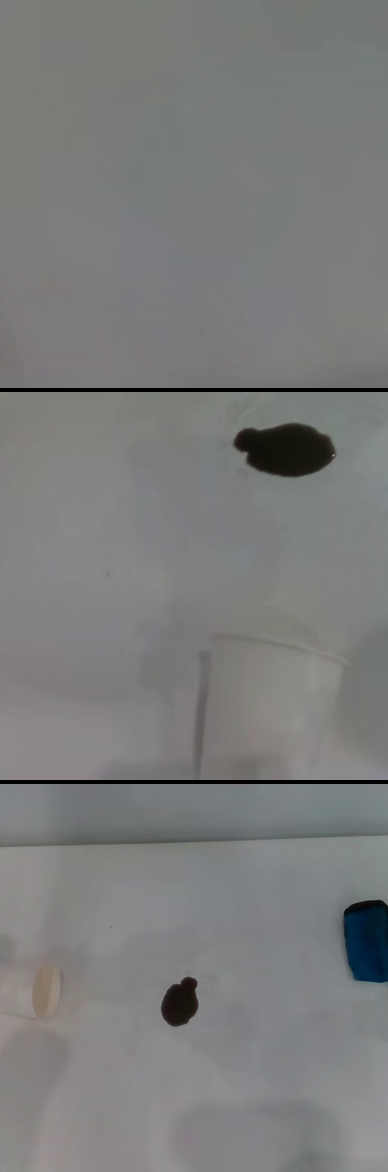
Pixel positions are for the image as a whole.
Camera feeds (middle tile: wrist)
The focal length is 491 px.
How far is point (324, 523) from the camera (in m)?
0.351
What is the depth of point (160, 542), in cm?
38.2
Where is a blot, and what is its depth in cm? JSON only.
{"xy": [284, 449], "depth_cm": 38.0}
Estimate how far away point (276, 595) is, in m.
0.343
